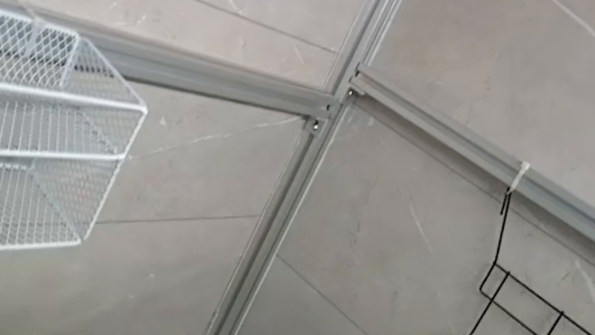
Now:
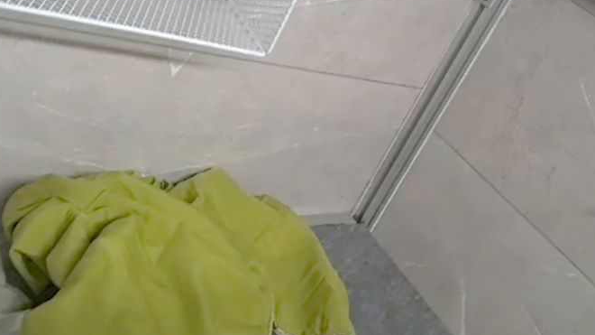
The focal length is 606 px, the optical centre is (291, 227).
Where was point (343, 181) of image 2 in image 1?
[187, 318]
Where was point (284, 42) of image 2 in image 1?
[106, 199]
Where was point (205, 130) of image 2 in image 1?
[19, 304]
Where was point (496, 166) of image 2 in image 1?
[341, 291]
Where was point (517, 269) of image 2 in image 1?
out of view
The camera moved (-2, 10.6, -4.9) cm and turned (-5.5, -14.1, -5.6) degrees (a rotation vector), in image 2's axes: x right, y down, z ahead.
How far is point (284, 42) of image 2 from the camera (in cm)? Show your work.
Match in image 1: (106, 199)
Lens distortion: small, but non-square pixels can throw off triangulation
Depth by eye ≈ 74.7 cm
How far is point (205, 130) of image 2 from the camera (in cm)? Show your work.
Match in image 1: (19, 304)
Lens distortion: small, but non-square pixels can throw off triangulation
Depth by eye ≈ 76.7 cm
